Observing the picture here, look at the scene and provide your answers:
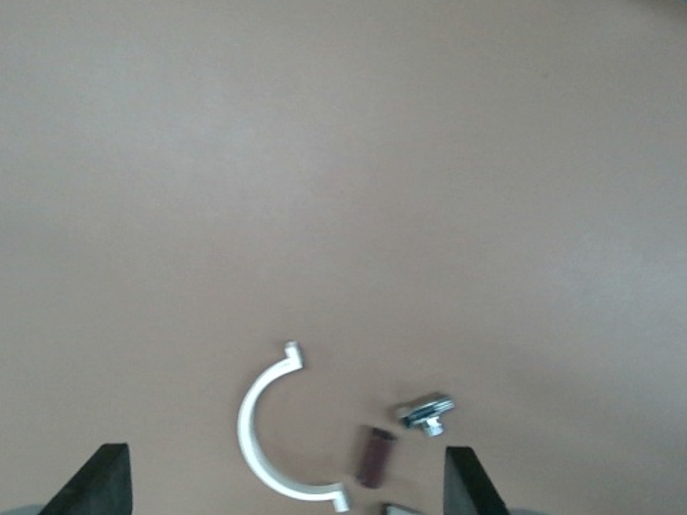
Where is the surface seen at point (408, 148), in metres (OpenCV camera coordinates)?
(0.070, -0.120, 0.594)

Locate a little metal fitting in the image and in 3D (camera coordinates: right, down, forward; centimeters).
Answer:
(427, 415), at (9.2, 17.4, 58.8)

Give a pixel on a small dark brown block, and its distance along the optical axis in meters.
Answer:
(373, 452), 0.588 meters

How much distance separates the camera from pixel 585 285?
1.951 ft

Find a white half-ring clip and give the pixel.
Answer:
[248,434]

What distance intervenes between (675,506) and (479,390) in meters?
0.256

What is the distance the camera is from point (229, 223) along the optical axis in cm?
60.3

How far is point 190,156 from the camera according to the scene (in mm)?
601

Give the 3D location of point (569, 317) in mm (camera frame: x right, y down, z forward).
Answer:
(249, 67, 597)

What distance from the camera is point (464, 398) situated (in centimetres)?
60.4

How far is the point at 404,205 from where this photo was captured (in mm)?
597

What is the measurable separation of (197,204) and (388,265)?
0.227m

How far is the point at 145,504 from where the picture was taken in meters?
0.620

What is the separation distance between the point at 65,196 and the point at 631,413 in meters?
0.690

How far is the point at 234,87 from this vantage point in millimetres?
596

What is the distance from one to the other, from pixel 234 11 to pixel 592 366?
56.0 centimetres

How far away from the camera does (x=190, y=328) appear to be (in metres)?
0.609
